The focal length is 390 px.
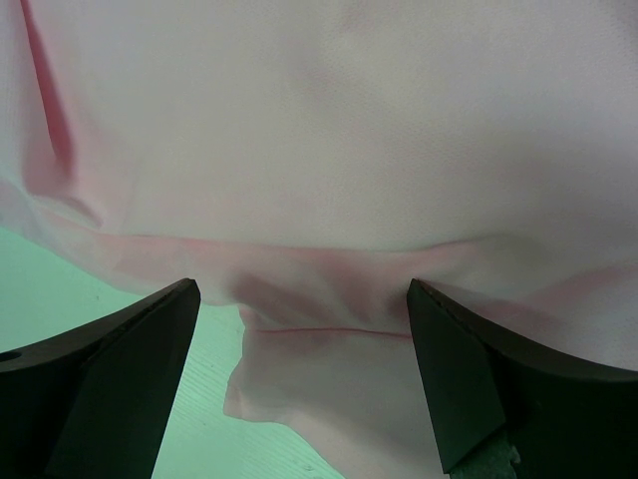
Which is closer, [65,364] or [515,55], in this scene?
[65,364]

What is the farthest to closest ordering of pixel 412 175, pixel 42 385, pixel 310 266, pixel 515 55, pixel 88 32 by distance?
pixel 88 32
pixel 310 266
pixel 412 175
pixel 515 55
pixel 42 385

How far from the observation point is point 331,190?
155 mm

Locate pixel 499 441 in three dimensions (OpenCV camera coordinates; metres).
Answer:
(0.036, 0.039, 0.076)

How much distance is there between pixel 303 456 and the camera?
0.208 meters

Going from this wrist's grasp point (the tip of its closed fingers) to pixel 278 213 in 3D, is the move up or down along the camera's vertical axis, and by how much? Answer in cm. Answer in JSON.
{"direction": "up", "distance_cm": 3.1}

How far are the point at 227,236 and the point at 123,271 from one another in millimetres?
81

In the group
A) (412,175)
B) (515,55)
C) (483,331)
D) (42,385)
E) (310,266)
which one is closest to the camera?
(42,385)

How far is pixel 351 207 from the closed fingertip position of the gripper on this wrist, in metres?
0.037

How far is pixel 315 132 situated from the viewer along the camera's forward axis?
15.3 centimetres

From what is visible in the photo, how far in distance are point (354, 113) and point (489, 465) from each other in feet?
0.383

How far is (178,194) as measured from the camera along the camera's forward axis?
192 millimetres

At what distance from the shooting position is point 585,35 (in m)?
0.112

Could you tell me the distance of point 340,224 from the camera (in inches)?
6.20

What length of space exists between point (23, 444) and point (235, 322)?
0.453 feet

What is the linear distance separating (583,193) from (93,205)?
0.233m

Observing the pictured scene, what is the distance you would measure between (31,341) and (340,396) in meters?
0.269

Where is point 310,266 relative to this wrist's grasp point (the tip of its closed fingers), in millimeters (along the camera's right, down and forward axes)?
(3, -7, 20)

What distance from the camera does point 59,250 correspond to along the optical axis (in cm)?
25.0

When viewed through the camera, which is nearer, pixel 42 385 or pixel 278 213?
pixel 42 385

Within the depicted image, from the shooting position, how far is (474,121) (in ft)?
0.422

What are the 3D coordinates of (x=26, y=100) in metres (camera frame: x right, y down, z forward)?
(-0.159, -0.079, 0.210)

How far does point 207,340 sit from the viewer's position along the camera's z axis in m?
0.216

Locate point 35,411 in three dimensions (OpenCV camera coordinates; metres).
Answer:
(-0.047, 0.028, 0.064)

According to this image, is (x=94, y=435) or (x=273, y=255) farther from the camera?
(x=273, y=255)

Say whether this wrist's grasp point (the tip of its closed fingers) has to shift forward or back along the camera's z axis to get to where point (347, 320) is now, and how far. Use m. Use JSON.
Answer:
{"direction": "forward", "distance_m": 0.022}

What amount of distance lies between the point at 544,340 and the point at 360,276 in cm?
7.1
